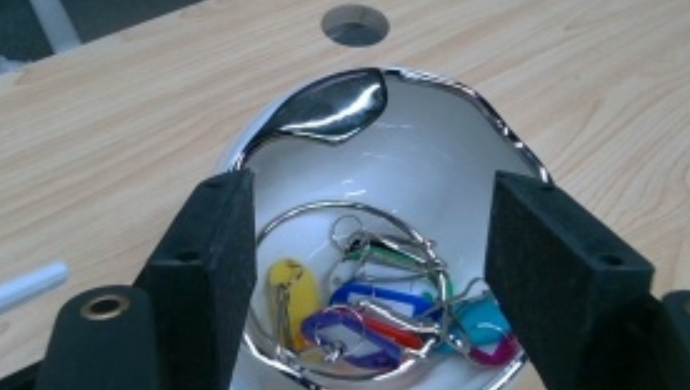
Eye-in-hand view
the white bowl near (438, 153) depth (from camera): 238 mm
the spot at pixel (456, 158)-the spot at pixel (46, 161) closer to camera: the spot at pixel (456, 158)
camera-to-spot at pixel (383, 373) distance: 203 mm
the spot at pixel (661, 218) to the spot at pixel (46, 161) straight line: 349 mm
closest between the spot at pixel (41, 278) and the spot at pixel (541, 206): the spot at pixel (541, 206)
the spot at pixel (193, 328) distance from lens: 74 mm
